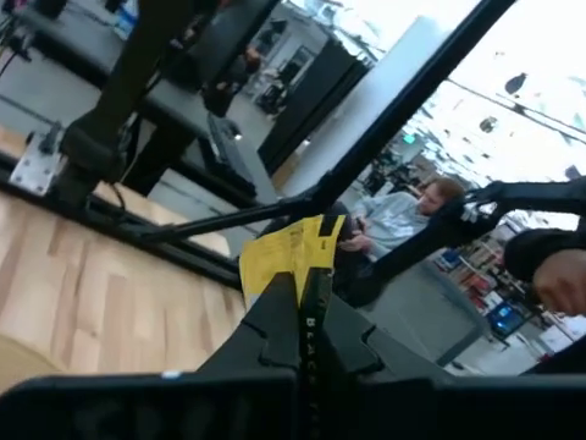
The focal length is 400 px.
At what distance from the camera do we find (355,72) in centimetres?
368.0

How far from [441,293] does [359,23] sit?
138.59 inches

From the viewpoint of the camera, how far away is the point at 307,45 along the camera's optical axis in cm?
466.1

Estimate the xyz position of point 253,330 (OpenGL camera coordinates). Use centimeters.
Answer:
(-0.7, -2.0, -7.2)

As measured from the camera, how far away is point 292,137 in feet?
12.870

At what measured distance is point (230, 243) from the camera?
2.967 ft

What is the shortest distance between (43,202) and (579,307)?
2.476 feet

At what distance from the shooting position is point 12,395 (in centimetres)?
3.4

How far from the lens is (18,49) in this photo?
31.52 inches

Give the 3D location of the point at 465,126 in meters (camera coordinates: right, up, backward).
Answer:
(1.900, 1.033, -4.517)

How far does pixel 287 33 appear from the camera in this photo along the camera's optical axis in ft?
15.612

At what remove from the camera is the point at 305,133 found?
3.910 meters

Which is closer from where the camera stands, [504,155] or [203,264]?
[203,264]

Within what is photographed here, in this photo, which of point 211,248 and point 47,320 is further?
point 211,248

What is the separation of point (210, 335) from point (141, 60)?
0.409 metres

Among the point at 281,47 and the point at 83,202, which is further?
the point at 281,47

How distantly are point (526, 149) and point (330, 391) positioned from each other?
465.4 centimetres
